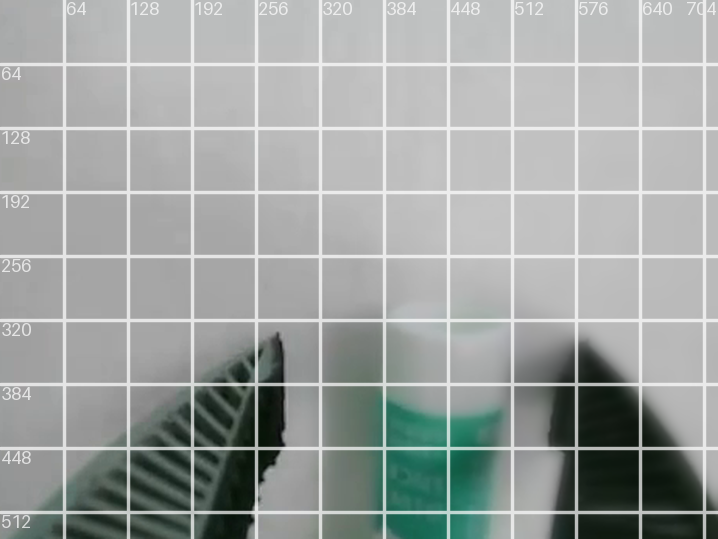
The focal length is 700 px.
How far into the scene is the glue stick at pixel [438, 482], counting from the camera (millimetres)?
122 millimetres
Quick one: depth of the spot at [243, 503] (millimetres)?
103 millimetres
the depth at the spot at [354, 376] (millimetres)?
139 millimetres
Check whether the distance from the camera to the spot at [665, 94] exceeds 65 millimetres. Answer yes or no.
yes
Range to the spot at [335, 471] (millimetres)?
144 millimetres
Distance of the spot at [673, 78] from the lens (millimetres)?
122 millimetres
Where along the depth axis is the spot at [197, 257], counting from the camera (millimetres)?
135 millimetres
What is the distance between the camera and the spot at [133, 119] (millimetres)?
129 millimetres
